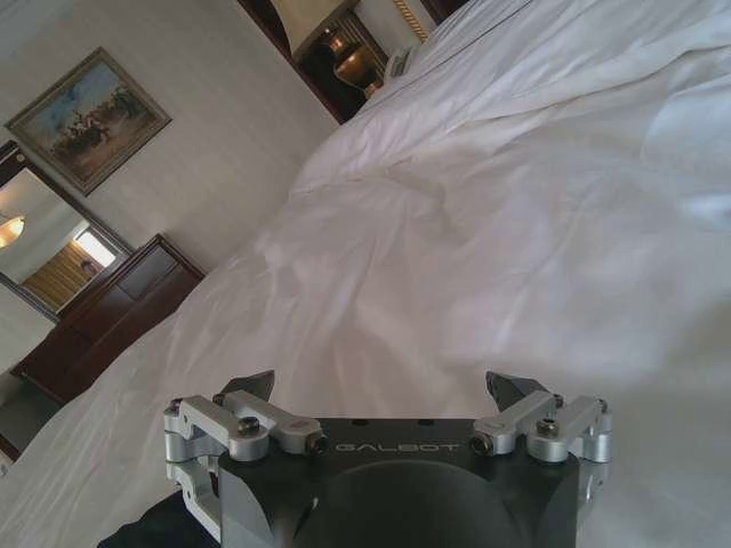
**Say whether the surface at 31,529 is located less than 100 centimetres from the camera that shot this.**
Yes.

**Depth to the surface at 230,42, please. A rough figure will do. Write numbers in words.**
Three hundred twenty-three centimetres.

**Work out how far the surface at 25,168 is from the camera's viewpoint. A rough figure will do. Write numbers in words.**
Two hundred eighty-seven centimetres.

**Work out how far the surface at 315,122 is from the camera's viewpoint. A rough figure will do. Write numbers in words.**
Three hundred fifty centimetres.

